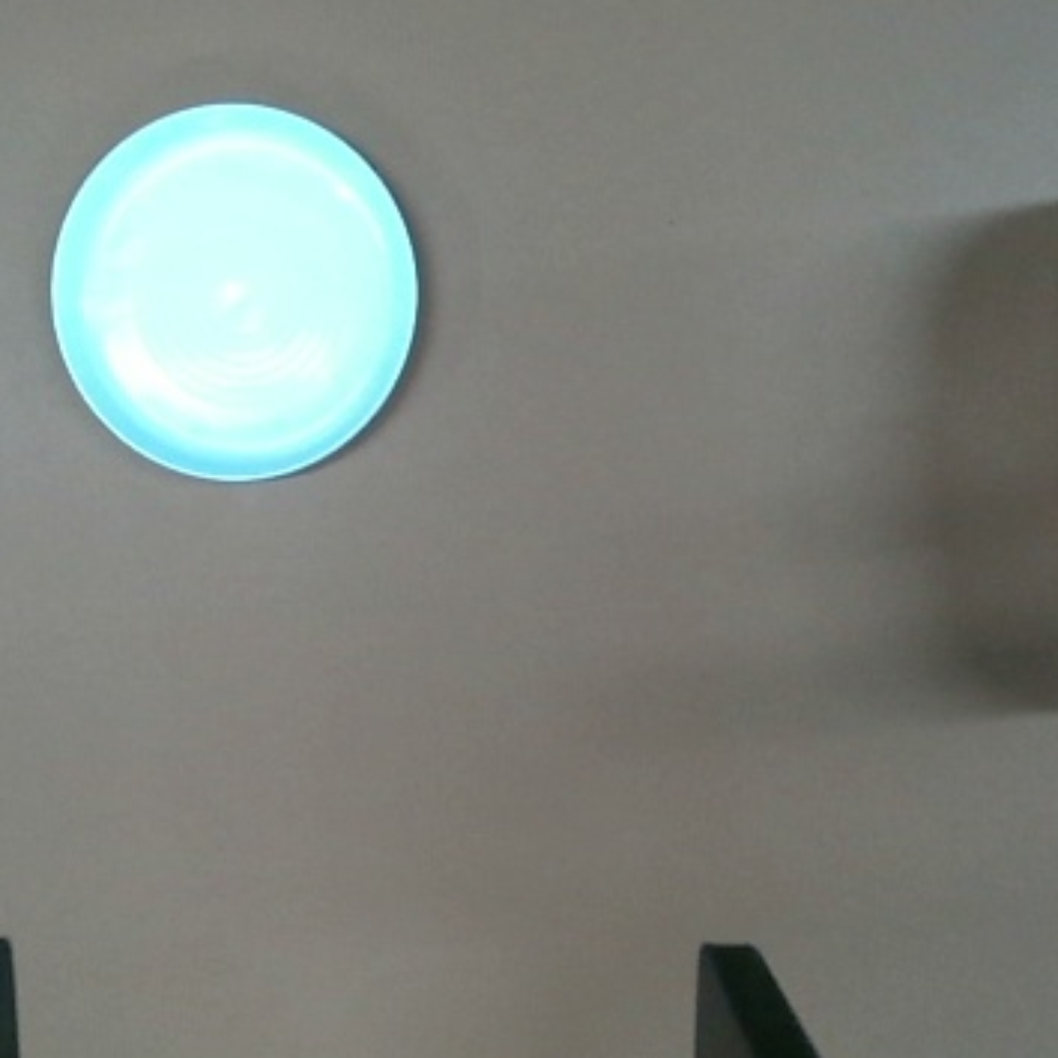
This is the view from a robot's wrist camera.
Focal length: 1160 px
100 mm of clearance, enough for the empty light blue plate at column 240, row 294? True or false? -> false
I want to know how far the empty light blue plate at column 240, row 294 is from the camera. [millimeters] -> about 591 mm
